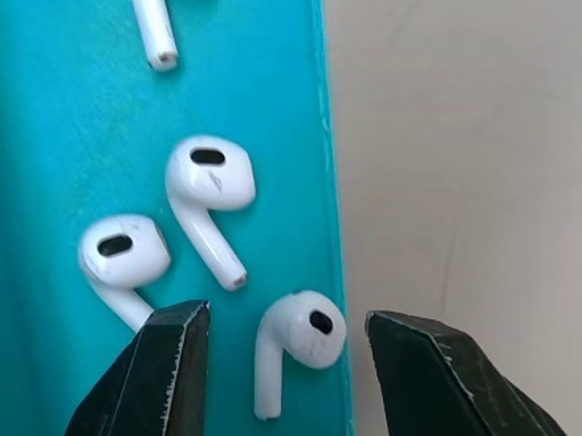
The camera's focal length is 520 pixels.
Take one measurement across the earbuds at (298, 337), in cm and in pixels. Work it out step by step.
True size ≈ 2.6 cm
Opposite edges: (254, 380), (334, 304)
Size in pixels = √((334 − 254)² + (380 − 304)²) = 110 px
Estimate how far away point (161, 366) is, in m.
0.073
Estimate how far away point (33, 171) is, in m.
0.114
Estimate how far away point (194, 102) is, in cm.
11.3
